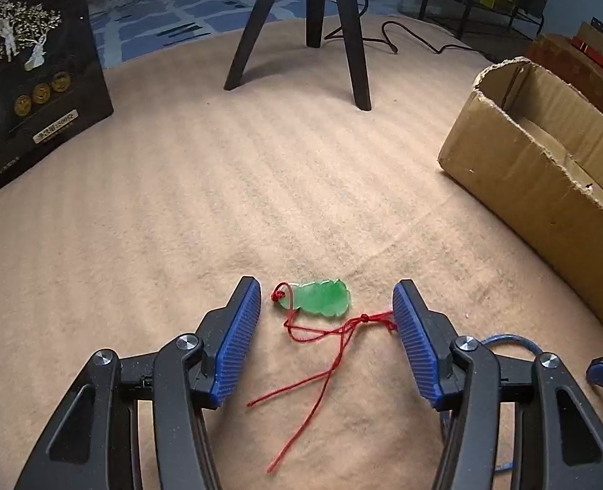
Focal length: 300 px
Of the point at 248,67 and the green jade pendant near 324,298, which lies nearer to the camera?
Answer: the green jade pendant near 324,298
What's the camera depth reading for the cardboard box near 566,204? In cm, please.
Answer: 10.3cm
How far does the camera sit from the black tripod near 319,0? In cm, please.
Answer: 21.8cm
Please compare the point at 275,159 and the point at 287,345 and say which is nearer to the camera.
Answer: the point at 287,345
Need depth of the point at 180,166 from the camera. In cm, please.
Answer: 17.2cm
What is the distance between the point at 356,164 and the point at 248,67, measured point to point? In cm, please.
Answer: 16.2cm
